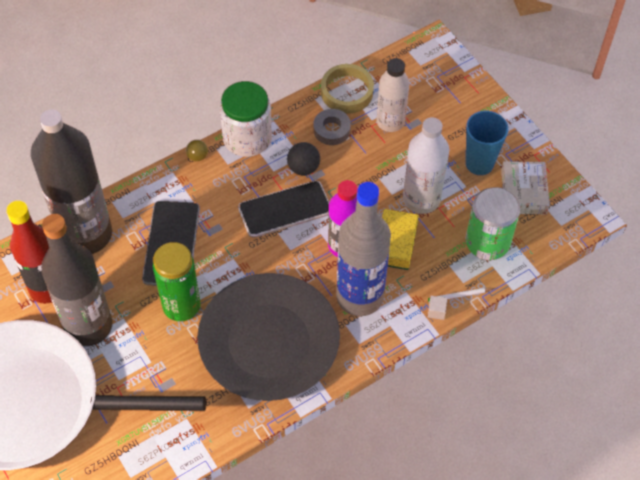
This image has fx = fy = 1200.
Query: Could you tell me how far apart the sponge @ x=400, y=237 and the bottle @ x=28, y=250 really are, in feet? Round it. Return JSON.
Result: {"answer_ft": 2}
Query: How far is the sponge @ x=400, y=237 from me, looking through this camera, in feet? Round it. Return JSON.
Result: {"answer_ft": 6}
